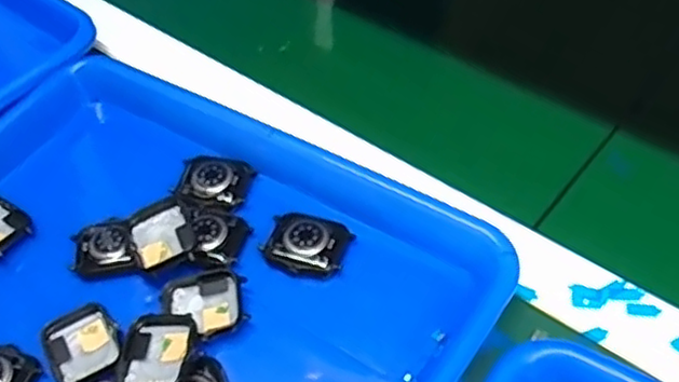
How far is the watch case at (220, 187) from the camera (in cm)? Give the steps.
Edges: (177, 184), (251, 184)
Actual size ≈ 4.5 cm
Size in the image = 251 - 177 = 74 px
Focal length ≈ 720 px
Depth = focal length * actual size / size in the image = 720 * 4.5 / 74 = 43.8 cm
